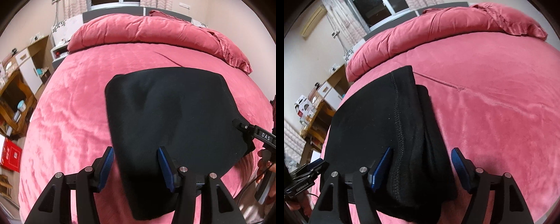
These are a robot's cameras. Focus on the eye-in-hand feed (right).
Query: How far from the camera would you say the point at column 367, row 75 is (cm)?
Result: That's 55.1 centimetres.
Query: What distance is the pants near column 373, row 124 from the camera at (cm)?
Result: It's 15.1 centimetres away.
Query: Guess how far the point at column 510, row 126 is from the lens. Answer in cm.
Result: It's about 10.9 centimetres away.
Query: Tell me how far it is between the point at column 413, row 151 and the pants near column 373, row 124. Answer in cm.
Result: I get 8.0 centimetres.
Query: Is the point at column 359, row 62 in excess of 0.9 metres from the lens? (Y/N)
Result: N.
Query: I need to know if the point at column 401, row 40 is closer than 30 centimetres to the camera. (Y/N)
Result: N.
